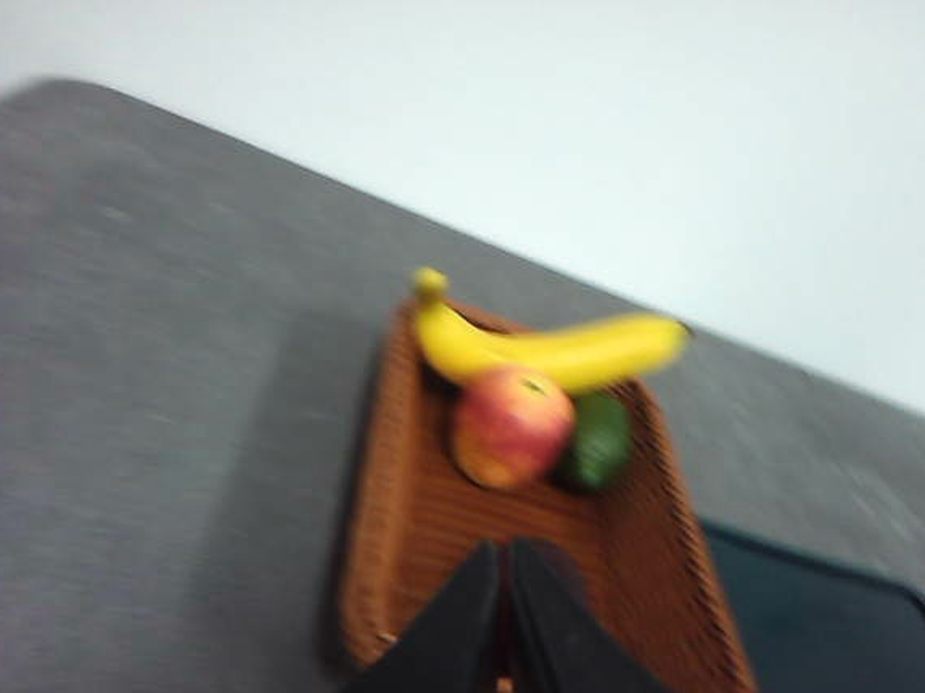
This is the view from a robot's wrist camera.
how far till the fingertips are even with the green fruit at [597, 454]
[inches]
roughly 12.0 in
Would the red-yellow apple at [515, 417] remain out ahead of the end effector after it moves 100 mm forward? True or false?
true
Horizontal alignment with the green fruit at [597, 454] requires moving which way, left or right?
right
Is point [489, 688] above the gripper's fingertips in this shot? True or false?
false
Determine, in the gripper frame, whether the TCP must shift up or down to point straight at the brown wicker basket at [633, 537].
down
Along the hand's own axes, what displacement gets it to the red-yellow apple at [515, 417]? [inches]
right by 0.2 in, down by 3.5 in, forward by 10.8 in
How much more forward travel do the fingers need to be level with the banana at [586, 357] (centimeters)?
roughly 35.2 cm
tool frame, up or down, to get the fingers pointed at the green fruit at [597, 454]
down
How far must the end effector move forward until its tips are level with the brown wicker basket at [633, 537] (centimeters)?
roughly 27.7 cm
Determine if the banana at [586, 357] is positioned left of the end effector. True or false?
false
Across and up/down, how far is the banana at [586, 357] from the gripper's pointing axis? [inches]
right by 2.1 in, down by 3.1 in
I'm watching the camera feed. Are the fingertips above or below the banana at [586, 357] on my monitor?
below
